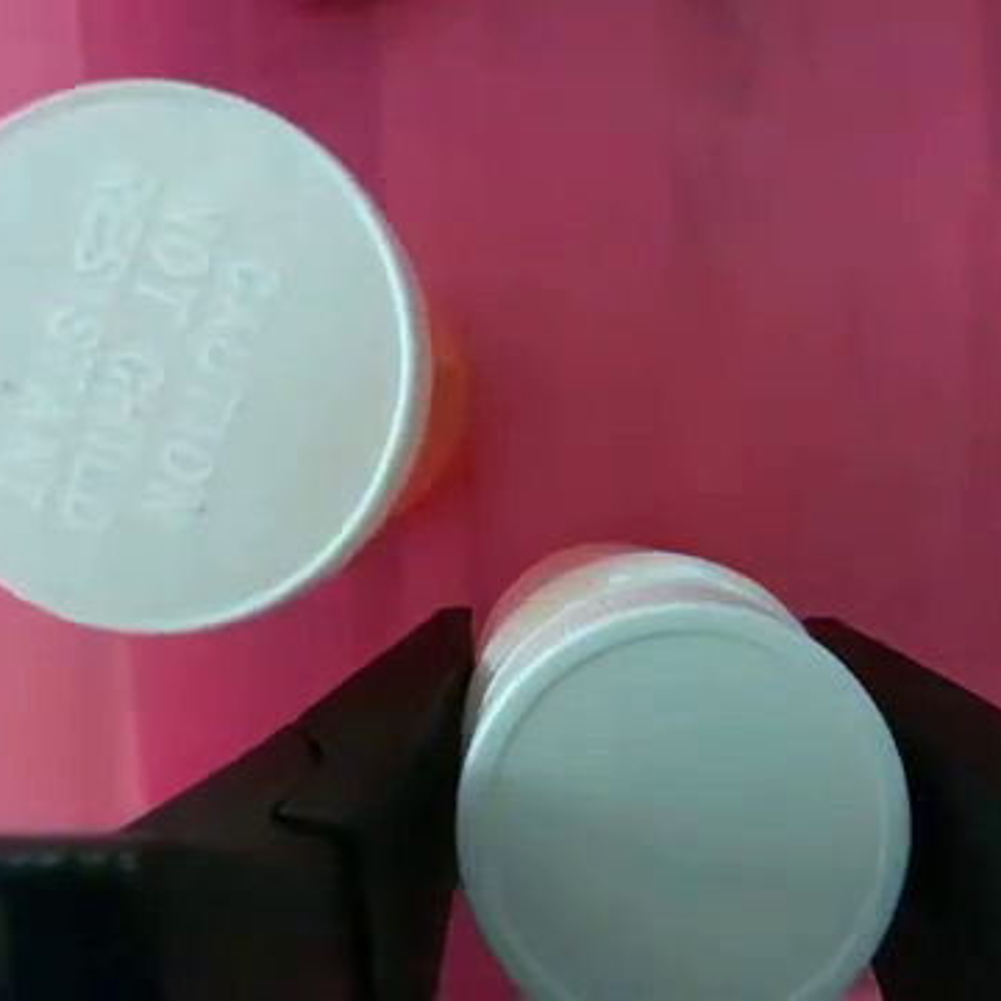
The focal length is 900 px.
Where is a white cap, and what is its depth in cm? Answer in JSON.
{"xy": [154, 343], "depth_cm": 7.3}
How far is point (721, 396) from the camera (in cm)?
13.9
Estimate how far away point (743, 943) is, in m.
0.070
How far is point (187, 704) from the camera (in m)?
0.144
